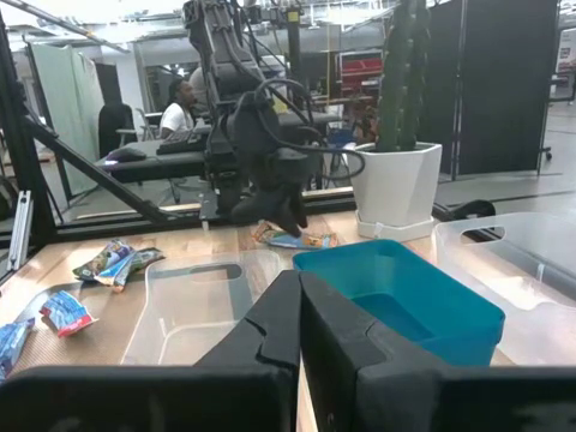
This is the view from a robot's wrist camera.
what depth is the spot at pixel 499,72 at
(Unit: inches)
141.7 in.
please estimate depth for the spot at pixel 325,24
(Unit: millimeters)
3628 mm.
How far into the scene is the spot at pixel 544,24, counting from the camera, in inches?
137.5 in.
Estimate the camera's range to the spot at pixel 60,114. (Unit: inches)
132.2 in.
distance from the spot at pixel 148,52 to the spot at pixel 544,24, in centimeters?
358.8 cm.
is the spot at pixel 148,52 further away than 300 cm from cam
Yes.
